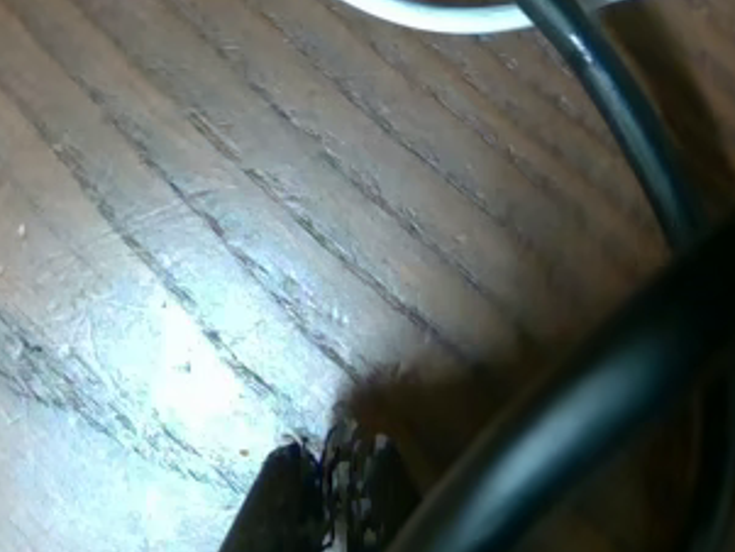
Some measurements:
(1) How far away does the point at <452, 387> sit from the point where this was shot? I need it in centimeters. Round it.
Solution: Estimated at 10 cm.
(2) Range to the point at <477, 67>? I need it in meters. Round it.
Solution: Looks like 0.09 m.
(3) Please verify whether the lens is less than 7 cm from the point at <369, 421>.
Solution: Nope.
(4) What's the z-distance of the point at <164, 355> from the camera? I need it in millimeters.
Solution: The point at <164, 355> sits about 108 mm away.
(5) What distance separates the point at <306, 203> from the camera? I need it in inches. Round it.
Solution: 4 in or so.
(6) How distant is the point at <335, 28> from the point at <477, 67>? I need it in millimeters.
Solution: Estimated: 18 mm.
